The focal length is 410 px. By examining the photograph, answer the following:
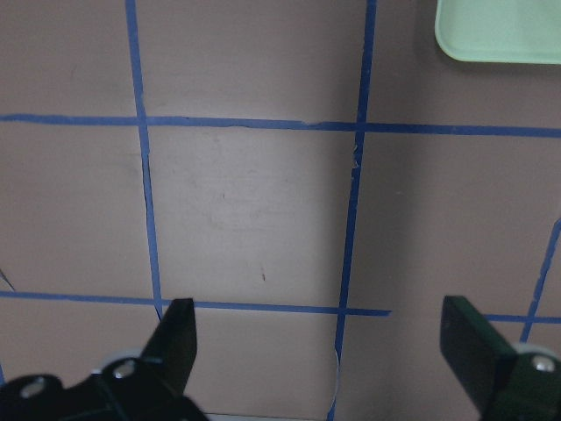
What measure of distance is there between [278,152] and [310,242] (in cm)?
11.6

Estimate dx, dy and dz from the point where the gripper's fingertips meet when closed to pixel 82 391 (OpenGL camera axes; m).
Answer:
(-0.061, -0.005, 0.061)

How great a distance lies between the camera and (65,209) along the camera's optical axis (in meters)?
0.49

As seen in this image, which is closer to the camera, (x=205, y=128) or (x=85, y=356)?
(x=205, y=128)

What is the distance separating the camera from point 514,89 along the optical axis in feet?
1.40

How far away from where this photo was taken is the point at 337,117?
0.44m

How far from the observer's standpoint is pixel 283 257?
501 millimetres

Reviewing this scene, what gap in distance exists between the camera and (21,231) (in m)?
0.50

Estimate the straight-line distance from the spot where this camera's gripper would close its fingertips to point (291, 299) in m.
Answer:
0.37

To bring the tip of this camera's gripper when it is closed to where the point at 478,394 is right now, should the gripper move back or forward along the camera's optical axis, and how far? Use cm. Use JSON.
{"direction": "back", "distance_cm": 4.4}

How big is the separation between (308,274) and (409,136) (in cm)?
20.2

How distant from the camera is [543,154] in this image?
0.45 meters

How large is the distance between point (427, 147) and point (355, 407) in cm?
37.7

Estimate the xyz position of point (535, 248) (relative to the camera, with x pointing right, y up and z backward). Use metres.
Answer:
(0.296, -0.047, -0.489)

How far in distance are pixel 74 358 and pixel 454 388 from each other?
0.53m

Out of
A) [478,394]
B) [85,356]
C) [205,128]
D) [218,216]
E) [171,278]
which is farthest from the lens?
[85,356]

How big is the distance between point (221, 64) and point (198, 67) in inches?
0.96

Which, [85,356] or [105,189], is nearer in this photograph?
[105,189]

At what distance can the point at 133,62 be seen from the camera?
16.91 inches

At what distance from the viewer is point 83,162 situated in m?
0.47

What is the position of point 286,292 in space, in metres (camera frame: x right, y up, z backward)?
(-0.002, -0.105, -0.518)

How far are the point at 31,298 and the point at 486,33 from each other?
624 mm

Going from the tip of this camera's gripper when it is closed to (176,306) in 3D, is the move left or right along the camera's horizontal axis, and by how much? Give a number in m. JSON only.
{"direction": "left", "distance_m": 0.048}

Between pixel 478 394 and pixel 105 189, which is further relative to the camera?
pixel 105 189

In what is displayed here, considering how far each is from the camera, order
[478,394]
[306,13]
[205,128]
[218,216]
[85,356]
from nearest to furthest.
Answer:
[478,394], [306,13], [205,128], [218,216], [85,356]

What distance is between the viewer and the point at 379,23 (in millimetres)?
410

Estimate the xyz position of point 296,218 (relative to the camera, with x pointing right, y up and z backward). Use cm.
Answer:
(1.1, -1.1, -48.3)
